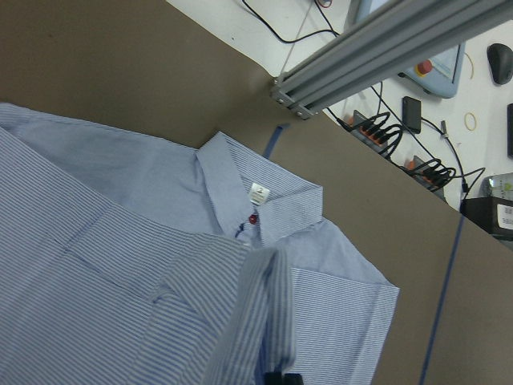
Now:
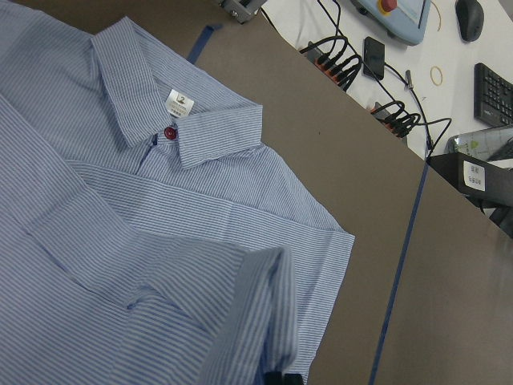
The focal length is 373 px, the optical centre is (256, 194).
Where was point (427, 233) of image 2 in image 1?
[463, 279]
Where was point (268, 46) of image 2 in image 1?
[325, 134]
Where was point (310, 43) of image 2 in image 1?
[355, 112]
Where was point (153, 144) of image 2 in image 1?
[240, 229]
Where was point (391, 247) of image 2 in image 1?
[431, 294]
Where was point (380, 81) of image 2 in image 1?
[417, 137]
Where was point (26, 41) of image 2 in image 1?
[153, 162]
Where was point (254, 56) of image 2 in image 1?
[314, 144]
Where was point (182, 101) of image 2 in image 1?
[260, 191]
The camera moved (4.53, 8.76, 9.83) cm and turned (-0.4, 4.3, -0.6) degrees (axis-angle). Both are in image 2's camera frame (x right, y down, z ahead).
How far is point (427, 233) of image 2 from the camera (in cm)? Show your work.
Match in image 1: (463, 279)
Lens distortion: small
With the camera's turn undone = (463, 279) rotated by (0.4, -4.3, 0.6) degrees = (427, 275)
Disparity in y = 275 − 233 = 42 px
Pixels from centre = 275 − 194 = 81 px
Depth = (focal length × move down − pixels from centre × move ahead) / disparity = (373 × 8.76 − 81 × 9.83) / 42 = (3267.48 − 796.23) / 42 = 2471.25 / 42 = 58.8 cm
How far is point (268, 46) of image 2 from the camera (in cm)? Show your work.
Match in image 1: (325, 134)
Lens distortion: small
With the camera's turn undone = (325, 134) rotated by (0.4, -4.3, 0.6) degrees = (297, 133)
Disparity in y = 133 − 46 = 87 px
Pixels from centre = 133 − 194 = -61 px
Depth = (focal length × move down − pixels from centre × move ahead) / disparity = (373 × 8.76 − (-61) × 9.83) / 87 = (3267.48 − (-599.63)) / 87 = 3867.11 / 87 = 44.4 cm
